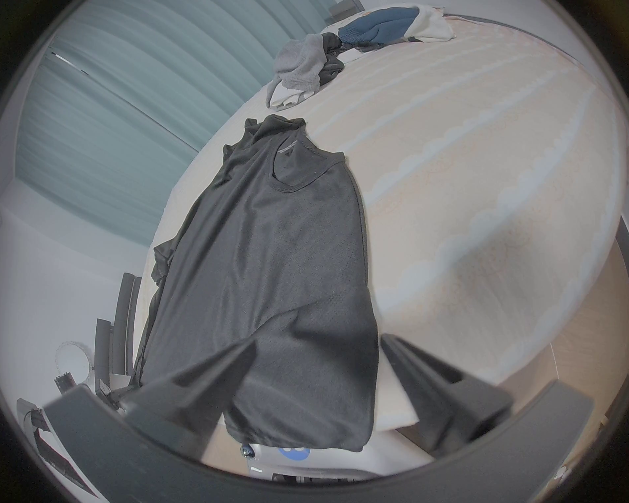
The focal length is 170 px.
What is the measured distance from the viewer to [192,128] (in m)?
1.039

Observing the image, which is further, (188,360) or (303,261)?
(188,360)

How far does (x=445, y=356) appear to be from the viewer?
72 mm

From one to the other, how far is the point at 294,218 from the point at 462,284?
0.483ft

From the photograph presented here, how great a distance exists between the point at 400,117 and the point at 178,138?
5.736 feet

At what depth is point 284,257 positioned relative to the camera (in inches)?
6.11

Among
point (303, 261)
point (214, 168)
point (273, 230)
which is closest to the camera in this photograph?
point (303, 261)

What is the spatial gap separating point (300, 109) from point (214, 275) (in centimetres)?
34.1

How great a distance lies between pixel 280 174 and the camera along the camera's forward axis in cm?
21.1

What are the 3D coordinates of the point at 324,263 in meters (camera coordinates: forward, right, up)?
(0.129, 0.007, -0.009)

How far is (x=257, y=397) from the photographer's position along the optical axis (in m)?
0.112

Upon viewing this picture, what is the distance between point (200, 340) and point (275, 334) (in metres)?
0.150

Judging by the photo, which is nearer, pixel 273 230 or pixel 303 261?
pixel 303 261

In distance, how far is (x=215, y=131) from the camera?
1144 mm

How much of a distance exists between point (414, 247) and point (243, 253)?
17.4cm

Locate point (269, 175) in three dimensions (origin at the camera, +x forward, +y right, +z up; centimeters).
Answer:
(22.3, -6.3, 10.6)

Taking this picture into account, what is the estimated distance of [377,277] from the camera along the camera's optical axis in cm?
11.0

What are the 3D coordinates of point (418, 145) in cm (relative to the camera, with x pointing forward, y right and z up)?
(12.5, 9.5, 9.6)

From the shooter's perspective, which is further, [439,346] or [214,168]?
[214,168]

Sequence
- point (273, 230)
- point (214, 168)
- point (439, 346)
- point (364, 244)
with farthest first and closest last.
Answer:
point (214, 168), point (273, 230), point (364, 244), point (439, 346)

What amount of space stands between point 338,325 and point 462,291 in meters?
0.079

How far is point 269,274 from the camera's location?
0.516ft

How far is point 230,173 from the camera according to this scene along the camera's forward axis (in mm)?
305
